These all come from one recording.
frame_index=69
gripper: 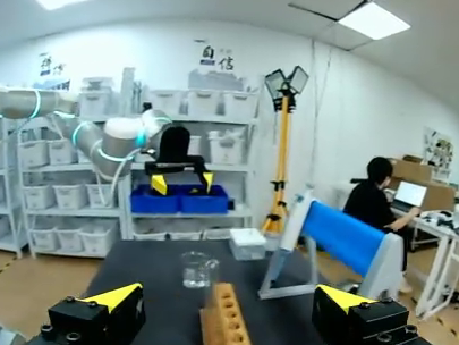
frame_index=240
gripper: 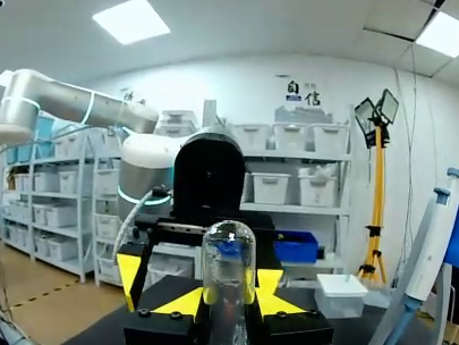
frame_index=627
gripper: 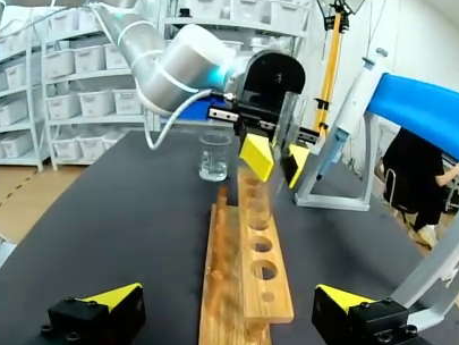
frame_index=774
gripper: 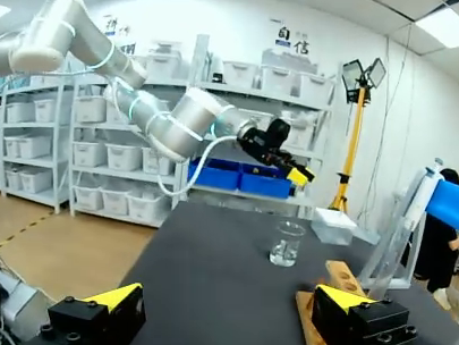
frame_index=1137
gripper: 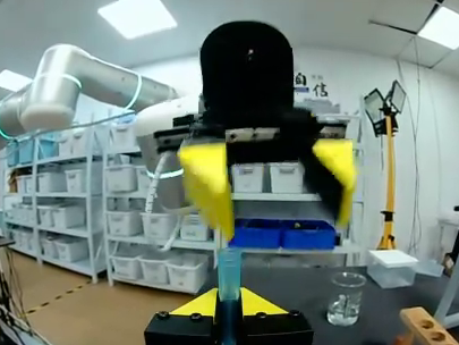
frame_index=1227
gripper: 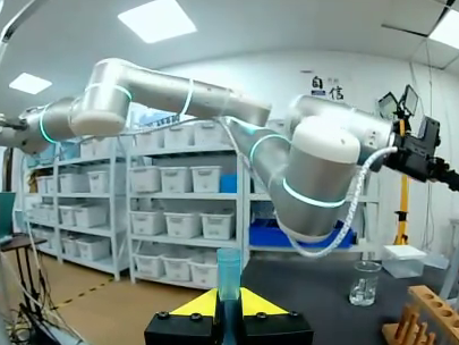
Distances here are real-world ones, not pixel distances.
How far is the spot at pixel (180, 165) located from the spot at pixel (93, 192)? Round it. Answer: 3 feet
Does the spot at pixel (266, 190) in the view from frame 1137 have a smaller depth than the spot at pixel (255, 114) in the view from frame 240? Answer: yes
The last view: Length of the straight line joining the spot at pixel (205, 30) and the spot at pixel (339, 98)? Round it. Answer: 5 feet
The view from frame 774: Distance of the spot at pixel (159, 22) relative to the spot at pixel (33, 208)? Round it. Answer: 8 feet
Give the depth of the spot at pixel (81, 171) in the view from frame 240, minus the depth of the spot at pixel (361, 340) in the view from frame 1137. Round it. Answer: 6 feet
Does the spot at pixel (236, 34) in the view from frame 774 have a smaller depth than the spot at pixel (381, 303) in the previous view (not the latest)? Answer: no
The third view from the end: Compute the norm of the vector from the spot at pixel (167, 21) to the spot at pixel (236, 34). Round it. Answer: 3 feet
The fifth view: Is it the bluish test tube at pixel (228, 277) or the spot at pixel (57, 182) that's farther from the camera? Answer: the spot at pixel (57, 182)
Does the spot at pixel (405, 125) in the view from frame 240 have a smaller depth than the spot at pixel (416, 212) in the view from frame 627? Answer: no
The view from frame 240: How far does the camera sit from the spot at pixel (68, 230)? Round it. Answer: 7 feet
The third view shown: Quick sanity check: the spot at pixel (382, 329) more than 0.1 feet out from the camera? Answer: yes
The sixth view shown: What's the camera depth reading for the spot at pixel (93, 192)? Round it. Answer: 8 feet
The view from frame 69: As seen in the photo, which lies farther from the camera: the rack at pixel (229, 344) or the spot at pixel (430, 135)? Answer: the spot at pixel (430, 135)
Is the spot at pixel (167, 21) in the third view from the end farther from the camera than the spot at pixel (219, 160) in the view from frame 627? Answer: yes
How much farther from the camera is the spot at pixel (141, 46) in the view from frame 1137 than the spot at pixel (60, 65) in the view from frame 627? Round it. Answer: 3 feet
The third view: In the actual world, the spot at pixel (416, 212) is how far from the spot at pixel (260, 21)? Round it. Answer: 6 feet
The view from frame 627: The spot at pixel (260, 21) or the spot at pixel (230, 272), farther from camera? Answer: the spot at pixel (260, 21)
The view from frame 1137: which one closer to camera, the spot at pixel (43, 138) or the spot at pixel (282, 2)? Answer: the spot at pixel (282, 2)
